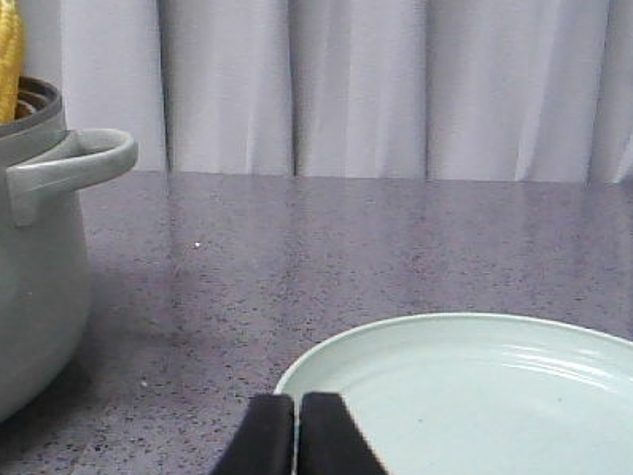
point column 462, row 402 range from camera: 0.37 m
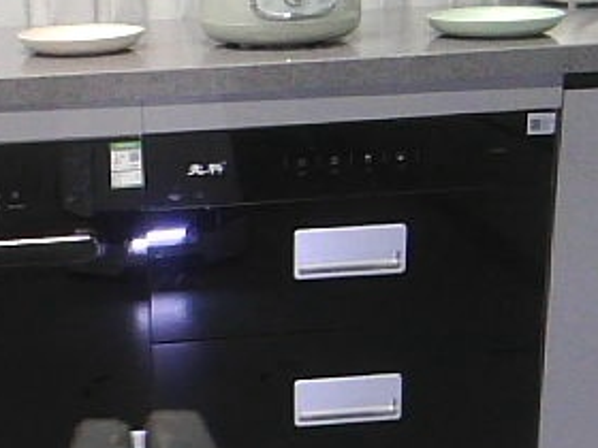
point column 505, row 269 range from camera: 1.62 m
